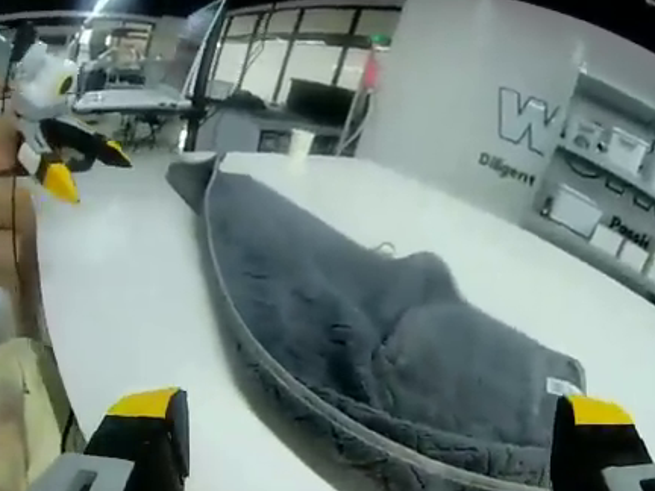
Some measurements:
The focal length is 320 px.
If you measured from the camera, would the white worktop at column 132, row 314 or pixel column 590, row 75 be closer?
white worktop at column 132, row 314

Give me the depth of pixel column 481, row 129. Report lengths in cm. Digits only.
236.8

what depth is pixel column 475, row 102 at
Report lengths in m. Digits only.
2.337

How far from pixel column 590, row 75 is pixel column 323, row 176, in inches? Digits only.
77.4

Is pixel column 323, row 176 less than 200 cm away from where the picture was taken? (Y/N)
Y

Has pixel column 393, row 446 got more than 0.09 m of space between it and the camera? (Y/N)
Y

